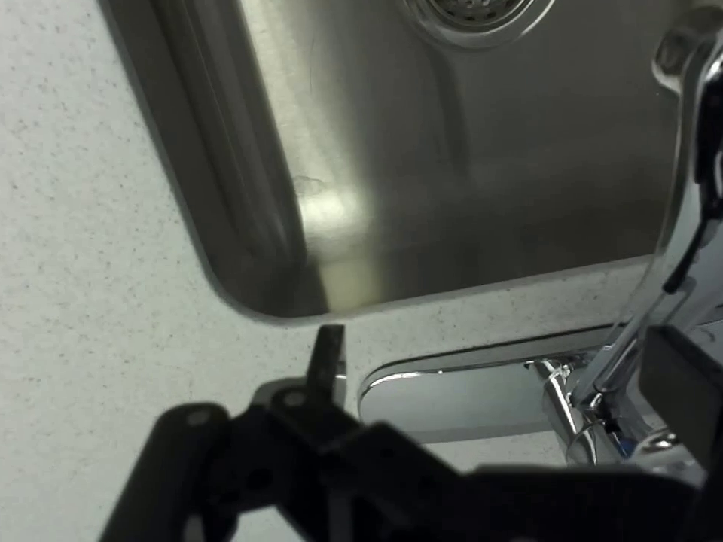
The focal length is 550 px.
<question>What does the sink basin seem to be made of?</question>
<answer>Stainless steel</answer>
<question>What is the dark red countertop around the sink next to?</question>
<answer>The countertop is whitish with small specks, not dark red</answer>
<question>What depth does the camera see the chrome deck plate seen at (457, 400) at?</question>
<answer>32.0 cm.</answer>
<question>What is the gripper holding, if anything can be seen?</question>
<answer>Nothing that can be seen</answer>
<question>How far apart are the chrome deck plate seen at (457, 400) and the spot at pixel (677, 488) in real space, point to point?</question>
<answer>23.4 cm.</answer>
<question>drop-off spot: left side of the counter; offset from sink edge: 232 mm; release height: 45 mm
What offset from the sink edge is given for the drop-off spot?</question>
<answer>232 mm</answer>
